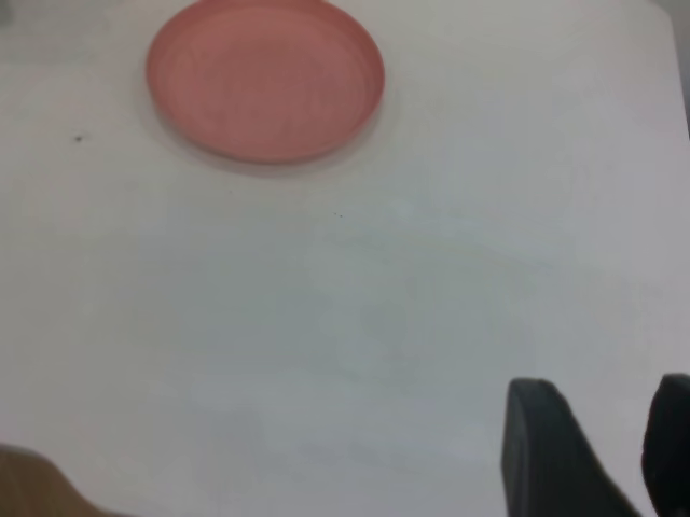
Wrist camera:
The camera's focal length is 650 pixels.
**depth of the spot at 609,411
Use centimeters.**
The camera is 45 centimeters from the spot at 609,411.

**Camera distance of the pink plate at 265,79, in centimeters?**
Approximately 58 centimeters.

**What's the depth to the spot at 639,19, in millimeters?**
Maybe 671 millimeters.

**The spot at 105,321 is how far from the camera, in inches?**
Somewhere near 18 inches.

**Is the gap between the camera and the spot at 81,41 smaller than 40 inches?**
yes

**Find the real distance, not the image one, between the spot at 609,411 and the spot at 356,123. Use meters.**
They're about 0.30 meters apart.

